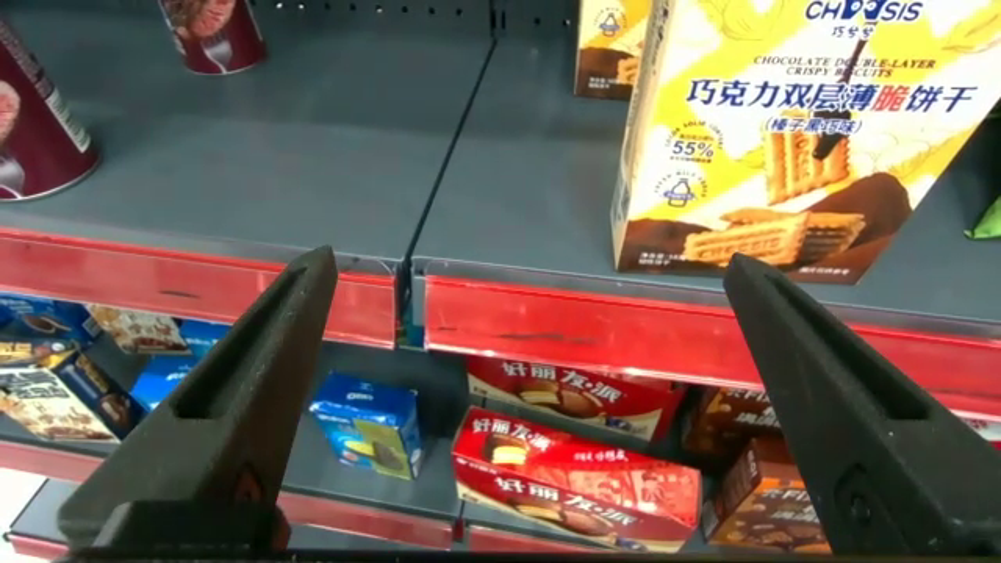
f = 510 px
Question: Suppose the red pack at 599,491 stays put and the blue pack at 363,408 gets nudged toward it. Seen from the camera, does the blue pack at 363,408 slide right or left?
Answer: right

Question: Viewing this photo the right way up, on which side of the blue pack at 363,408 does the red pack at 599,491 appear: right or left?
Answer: right

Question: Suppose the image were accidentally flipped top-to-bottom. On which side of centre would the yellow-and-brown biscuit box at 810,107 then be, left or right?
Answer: right

